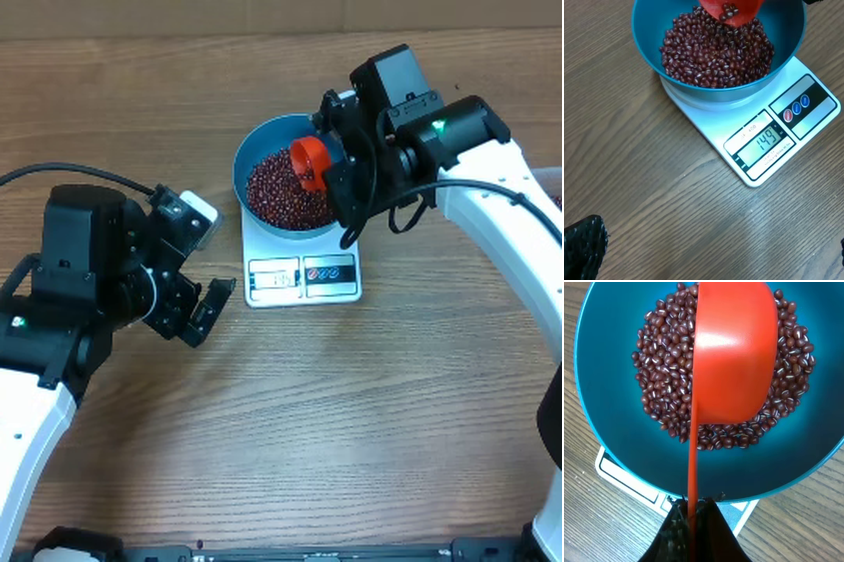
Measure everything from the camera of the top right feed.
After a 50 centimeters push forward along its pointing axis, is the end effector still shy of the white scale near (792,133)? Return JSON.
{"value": false}
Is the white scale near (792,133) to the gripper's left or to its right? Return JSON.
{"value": "right"}
